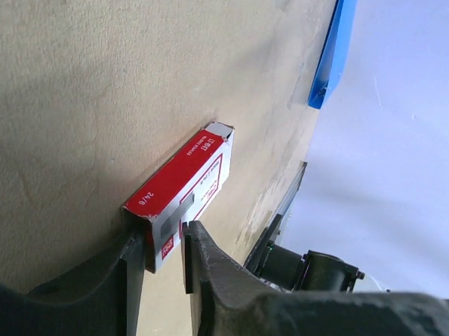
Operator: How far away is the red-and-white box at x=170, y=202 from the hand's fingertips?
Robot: About 1.6 cm straight-line.
